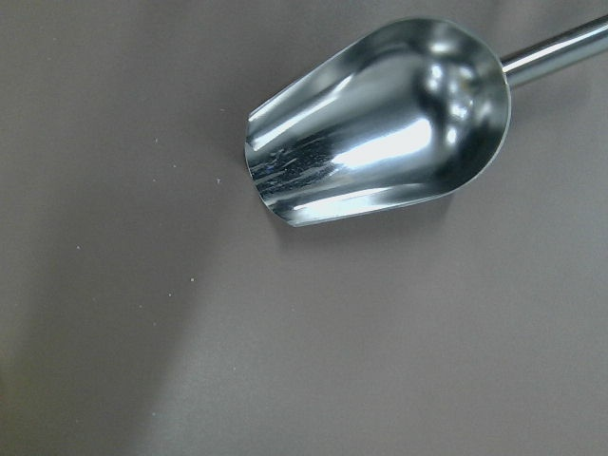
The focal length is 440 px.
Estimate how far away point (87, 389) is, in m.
0.27
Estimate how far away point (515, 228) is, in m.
0.28
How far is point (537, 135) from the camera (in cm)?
28.2
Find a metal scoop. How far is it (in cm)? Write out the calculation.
Position in the image: (380, 124)
Opposite edges: (387, 24), (474, 177)
Size in the image = √((474 − 387)² + (177 − 24)²) = 176 px
Physical size ≈ 9.5 cm
Distance from the camera = focal length × physical size ÷ size in the image = 440 × 9.5 ÷ 176 = 23.8 cm
